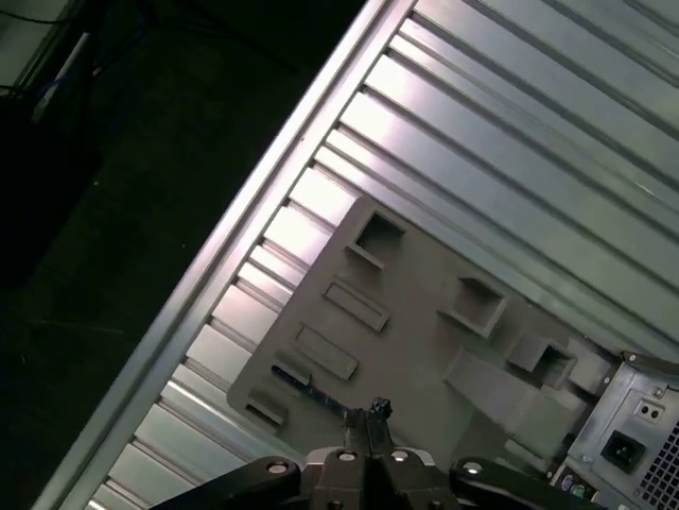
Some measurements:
1. What's the camera's distance to pixel (96, 134)? No need to be exact. Reply in plain English.
Roughly 1185 millimetres.
2. nearer the camera? pixel (214, 58) or the grey holder plate @ (424, 318)
Reply in plain English.
the grey holder plate @ (424, 318)
3. Give me the depth of pixel (104, 338). No need to be exact. Reply in plain English.
Estimated at 1158 millimetres.
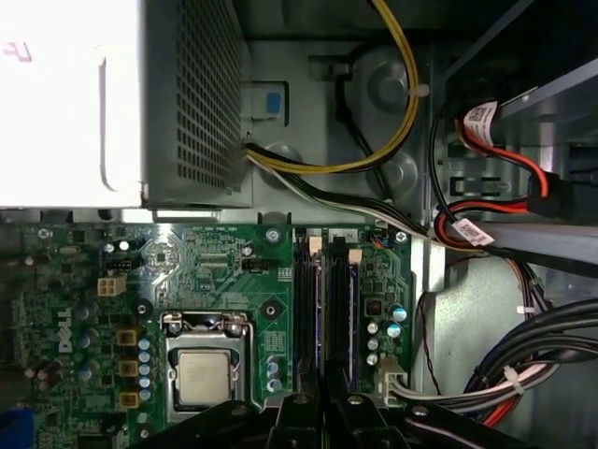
4. What's the camera's distance to the motherboard @ (214, 261)? No need to be exact. Reply in plain English.
Roughly 213 millimetres.
5. nearer the camera? pixel (119, 200) or the CPU socket @ (205, 373)
Reply in plain English.
pixel (119, 200)
6. Give me the depth of the white end latch @ (315, 243). No need to be exact. Reply in plain English.
Estimated at 197 millimetres.
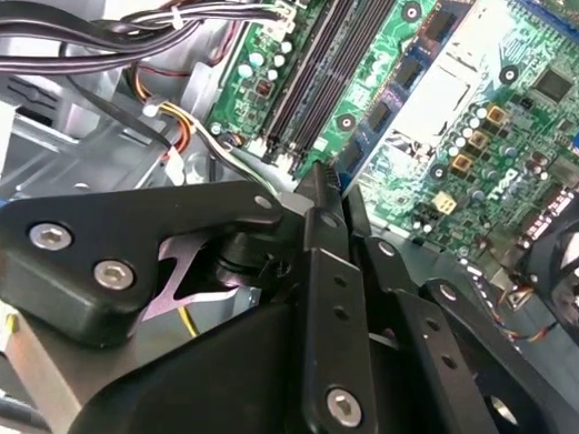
7. What's the camera's distance to pixel (115, 120)? No need to be exact. Reply in plain English.
Roughly 242 millimetres.
8. nearer the camera? pixel (247, 79) or pixel (451, 13)
Reply in plain English.
pixel (451, 13)
9. Give me the depth of pixel (529, 123). No need to be exact. Reply in plain English.
Estimated at 288 millimetres.
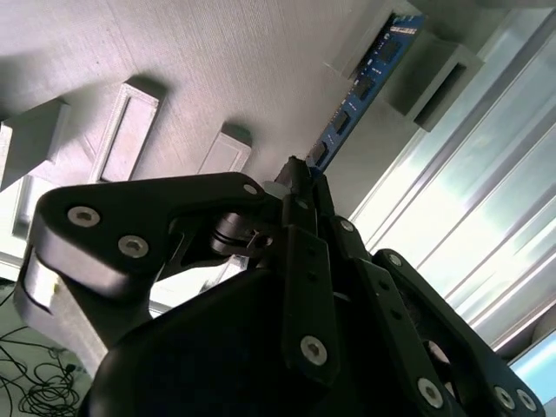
10. What's the camera's distance to the pale grey fixture @ (128, 135)? No need to be exact. Reply in plain English.
Roughly 163 millimetres.
11. nearer the camera? pixel (541, 16) or pixel (471, 253)
Reply in plain English.
pixel (541, 16)
12. Give me the depth of the ram @ (368, 77). No need to be exact. Reply in plain English.
Estimated at 142 millimetres.
